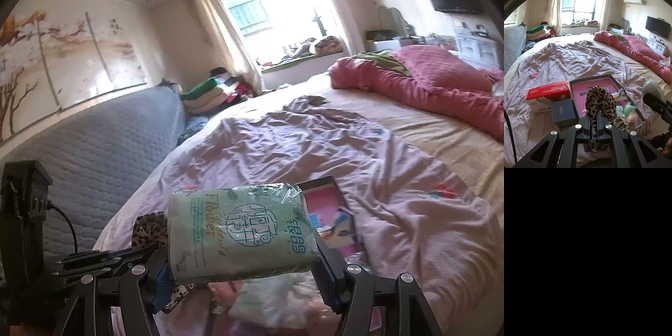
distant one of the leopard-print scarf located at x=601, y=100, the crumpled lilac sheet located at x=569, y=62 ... The crumpled lilac sheet
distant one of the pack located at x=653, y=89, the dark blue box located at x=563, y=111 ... The dark blue box
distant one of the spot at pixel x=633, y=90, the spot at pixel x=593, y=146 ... The spot at pixel x=633, y=90
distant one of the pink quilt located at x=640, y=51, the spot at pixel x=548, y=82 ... The pink quilt located at x=640, y=51
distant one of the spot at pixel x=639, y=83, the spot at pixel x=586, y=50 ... The spot at pixel x=586, y=50
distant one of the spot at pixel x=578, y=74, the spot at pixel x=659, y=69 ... The spot at pixel x=659, y=69
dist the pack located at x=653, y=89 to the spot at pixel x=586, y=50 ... 71 centimeters
